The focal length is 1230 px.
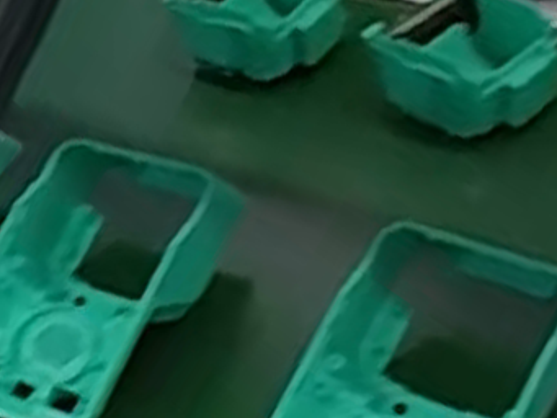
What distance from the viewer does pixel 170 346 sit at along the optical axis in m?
0.542

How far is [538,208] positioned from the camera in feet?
1.947

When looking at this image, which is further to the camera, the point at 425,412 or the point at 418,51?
the point at 418,51

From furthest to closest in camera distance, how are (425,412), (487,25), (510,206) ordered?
(487,25) → (510,206) → (425,412)

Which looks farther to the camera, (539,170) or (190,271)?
(539,170)

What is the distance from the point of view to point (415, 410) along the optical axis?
486 millimetres

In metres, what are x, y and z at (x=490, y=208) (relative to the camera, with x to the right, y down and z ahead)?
(0.100, 0.000, 0.597)

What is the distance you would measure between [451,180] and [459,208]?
2.0 cm

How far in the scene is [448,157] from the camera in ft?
2.058

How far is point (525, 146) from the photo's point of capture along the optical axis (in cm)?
62.5

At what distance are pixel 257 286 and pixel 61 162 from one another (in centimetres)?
10.7

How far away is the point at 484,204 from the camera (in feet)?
1.964

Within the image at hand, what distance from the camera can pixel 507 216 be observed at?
1.937 ft

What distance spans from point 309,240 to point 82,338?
0.132 meters

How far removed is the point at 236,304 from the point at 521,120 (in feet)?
0.562

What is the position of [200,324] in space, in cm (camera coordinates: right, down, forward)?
(-3.5, 5.2, 55.1)

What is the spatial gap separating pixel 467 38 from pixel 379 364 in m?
0.224

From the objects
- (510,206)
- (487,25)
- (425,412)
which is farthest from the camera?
(487,25)

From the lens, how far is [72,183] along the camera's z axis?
557 millimetres

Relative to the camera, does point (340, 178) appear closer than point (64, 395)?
No

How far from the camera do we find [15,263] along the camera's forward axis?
1.723 feet

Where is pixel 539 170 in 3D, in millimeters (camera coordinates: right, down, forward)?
(125, -18, 613)

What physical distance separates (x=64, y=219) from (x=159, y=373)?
0.088m
